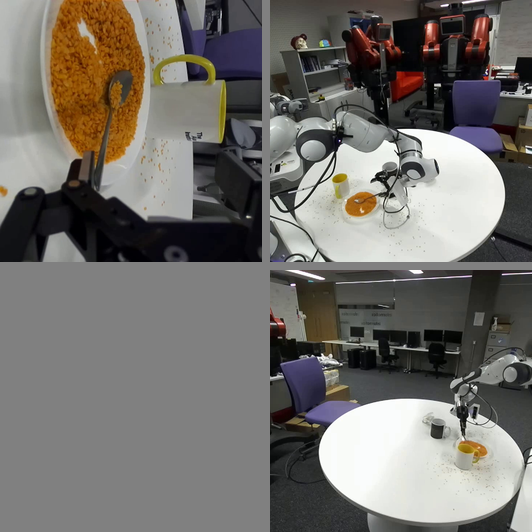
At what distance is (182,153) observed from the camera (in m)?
0.59

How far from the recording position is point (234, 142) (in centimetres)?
146.5

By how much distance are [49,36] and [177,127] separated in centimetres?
21.2

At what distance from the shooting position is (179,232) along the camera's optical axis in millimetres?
84

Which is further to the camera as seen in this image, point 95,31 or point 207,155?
point 207,155

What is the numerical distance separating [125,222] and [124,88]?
171 mm

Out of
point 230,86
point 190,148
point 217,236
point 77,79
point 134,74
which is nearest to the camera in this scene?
point 217,236

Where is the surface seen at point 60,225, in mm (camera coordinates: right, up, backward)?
(-31, -41, -107)

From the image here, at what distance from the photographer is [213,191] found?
1.45 metres

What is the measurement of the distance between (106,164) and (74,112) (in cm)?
6.5

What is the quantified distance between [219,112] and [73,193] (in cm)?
23.2

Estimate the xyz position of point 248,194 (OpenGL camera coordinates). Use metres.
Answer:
(0.058, -0.032, -0.131)

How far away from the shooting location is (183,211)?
631mm

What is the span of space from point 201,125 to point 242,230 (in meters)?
0.23

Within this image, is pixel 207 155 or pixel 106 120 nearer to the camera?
pixel 106 120

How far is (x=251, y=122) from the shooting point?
1.71 meters

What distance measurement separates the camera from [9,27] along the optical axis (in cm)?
13.2

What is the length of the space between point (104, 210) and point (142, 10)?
11.46 inches

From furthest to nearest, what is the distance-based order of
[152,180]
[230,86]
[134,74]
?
[230,86] > [152,180] > [134,74]

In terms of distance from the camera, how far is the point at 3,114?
5.16 inches

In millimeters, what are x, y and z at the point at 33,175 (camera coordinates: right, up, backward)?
(-62, -29, -154)

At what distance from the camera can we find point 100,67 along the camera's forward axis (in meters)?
0.21
